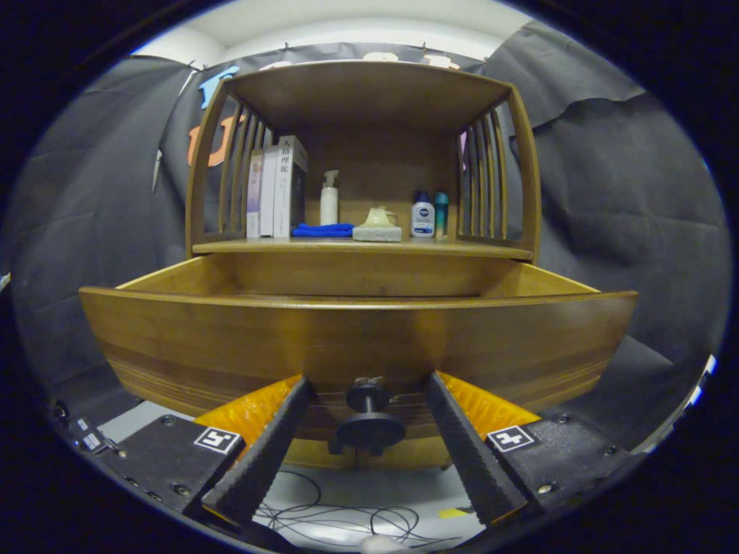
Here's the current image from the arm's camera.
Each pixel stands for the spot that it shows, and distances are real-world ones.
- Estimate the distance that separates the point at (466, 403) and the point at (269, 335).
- 11.4 centimetres
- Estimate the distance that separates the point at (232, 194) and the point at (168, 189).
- 76.4 centimetres
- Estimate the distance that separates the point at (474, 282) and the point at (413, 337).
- 33.0 centimetres
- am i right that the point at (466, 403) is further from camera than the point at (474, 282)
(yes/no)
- no
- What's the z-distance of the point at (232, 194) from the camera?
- 43.3 centimetres
